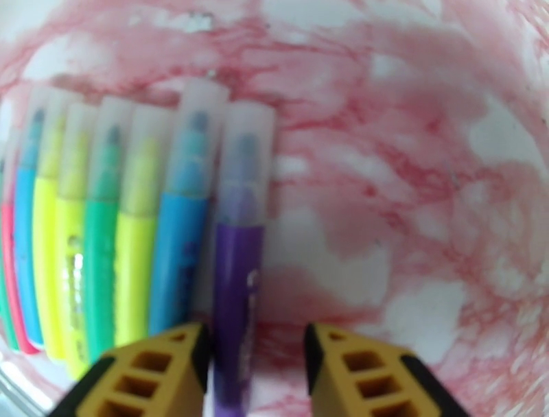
Taking depth into account, point (324, 162) and the purple pen located at (237, 273) are 4 cm apart.
The depth of the blue pen located at (180, 254) is 9 cm.
The distance from the blue pen located at (180, 254) to point (200, 365) is 4 cm.
The camera is separated from point (424, 99) by 9 cm.
Measured in 3D, the distance from point (469, 346) to point (77, 53) is 23 cm.
Relative to the camera, the purple pen located at (237, 273) sits at a depth of 9 cm.
